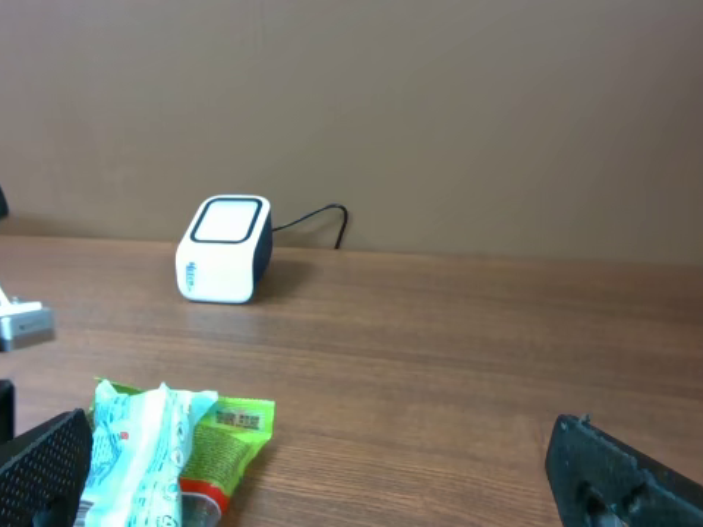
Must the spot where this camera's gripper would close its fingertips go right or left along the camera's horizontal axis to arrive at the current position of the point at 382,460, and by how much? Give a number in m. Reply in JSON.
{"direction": "right", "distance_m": 0.028}

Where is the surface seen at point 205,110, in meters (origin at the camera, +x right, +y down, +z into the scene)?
(-0.187, -0.196, 0.595)

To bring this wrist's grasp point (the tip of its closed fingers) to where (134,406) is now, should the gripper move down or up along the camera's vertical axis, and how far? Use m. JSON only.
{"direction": "down", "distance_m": 0.055}

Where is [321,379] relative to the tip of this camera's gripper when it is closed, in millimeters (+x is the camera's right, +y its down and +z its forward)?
(-19, 63, 304)

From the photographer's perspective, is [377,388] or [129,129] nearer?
[377,388]

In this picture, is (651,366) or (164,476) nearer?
(164,476)

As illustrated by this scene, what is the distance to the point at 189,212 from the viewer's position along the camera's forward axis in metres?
0.67

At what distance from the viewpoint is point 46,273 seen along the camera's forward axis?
0.60 meters

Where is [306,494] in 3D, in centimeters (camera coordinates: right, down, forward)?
(-2.8, 14.6, 29.8)

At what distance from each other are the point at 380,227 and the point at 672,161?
333 mm

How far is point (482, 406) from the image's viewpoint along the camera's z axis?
37.0cm

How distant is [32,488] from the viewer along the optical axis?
0.07m

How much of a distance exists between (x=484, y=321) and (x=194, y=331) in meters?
0.29

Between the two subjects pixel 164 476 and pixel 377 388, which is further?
pixel 377 388

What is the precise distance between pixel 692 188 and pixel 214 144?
566 millimetres

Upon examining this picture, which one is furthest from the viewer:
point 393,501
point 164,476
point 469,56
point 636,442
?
point 469,56

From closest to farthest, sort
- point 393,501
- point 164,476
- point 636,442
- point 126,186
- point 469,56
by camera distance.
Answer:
1. point 164,476
2. point 393,501
3. point 636,442
4. point 469,56
5. point 126,186

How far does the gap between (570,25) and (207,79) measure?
0.41m

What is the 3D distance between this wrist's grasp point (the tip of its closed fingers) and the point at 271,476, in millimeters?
245

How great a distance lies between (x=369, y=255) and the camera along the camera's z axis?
2.040ft

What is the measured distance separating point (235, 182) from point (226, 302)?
194 millimetres

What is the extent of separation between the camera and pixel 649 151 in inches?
21.23

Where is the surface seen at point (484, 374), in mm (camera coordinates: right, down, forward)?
(110, 92, 405)

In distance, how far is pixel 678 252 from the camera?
583mm

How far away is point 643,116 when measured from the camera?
1.722ft

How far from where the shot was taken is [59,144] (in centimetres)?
65.0

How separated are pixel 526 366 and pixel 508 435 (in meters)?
0.09
